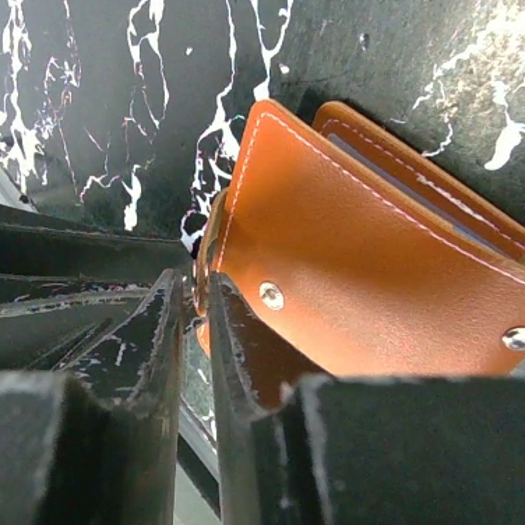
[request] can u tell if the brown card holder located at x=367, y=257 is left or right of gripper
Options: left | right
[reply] right
